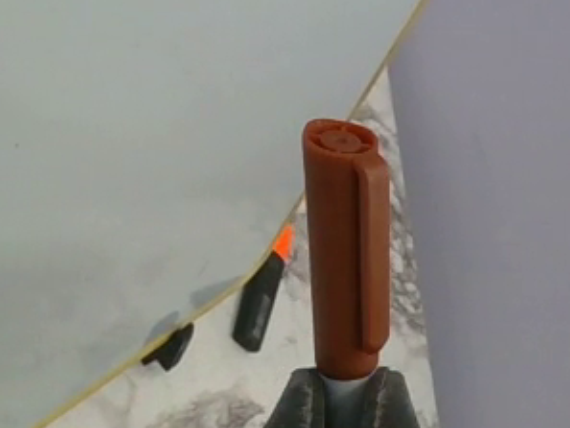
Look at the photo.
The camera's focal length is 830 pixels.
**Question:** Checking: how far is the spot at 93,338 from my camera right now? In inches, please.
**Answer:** 14.4 in or so.

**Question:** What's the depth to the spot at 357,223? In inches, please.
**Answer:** Somewhere near 4.7 in.

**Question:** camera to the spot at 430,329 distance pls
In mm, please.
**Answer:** It's about 866 mm away.

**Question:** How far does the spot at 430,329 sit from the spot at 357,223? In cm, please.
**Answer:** Around 77.0 cm.

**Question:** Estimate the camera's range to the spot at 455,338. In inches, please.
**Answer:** Approximately 33.5 in.

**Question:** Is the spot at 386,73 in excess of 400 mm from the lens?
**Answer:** Yes

